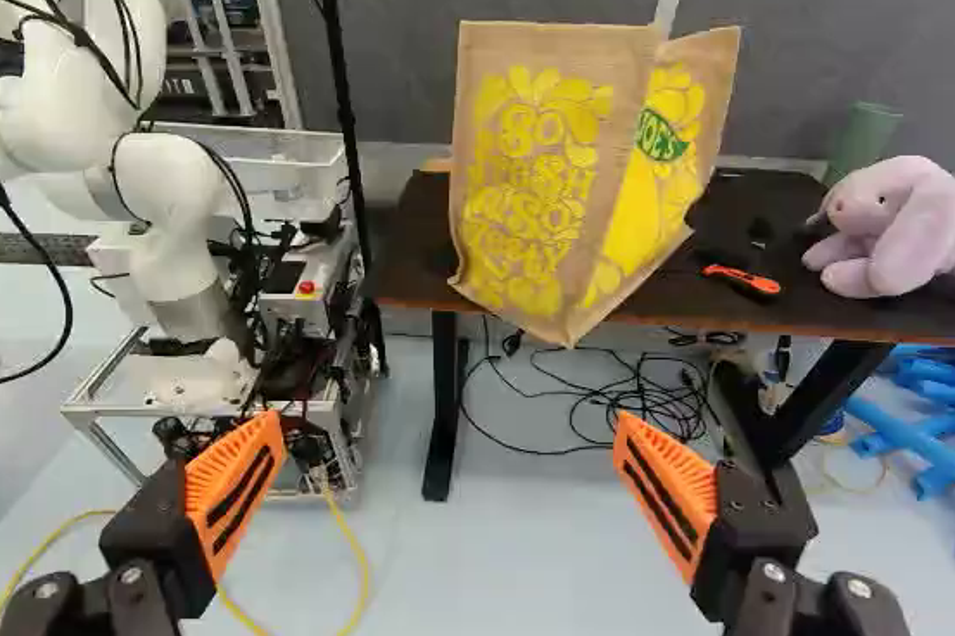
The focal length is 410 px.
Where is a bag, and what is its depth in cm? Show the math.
Pixel: (589, 127)
Edge pixels: (581, 336), (599, 26)
Size in the image = sqrt((599 - 581)^2 + (336 - 26)^2) = 311 px
True size: about 33.9 cm
Distance from the camera = focal length * true size / size in the image = 410 * 33.9 / 311 = 44.7 cm
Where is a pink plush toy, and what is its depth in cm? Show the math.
Pixel: (910, 227)
Edge pixels: (893, 294), (908, 155)
Size in the image = sqrt((908 - 893)^2 + (294 - 155)^2) = 140 px
True size: about 19.1 cm
Distance from the camera = focal length * true size / size in the image = 410 * 19.1 / 140 = 55.9 cm
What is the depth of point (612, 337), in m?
1.412
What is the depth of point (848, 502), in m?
1.031
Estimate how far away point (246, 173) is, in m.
0.774
